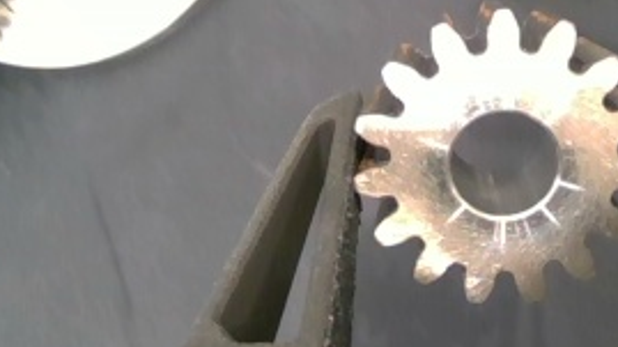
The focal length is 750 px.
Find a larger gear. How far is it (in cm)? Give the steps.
Position in the image: (515, 81)
Endpoints: (504, 10), (504, 272)
Apparent size = 272 - 10 = 262 px
Real size ≈ 3.7 cm
Depth = focal length × real size / apparent size = 750 × 3.7 / 262 = 10.6 cm
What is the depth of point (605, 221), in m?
0.105
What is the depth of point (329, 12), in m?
0.213
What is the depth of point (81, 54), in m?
0.218
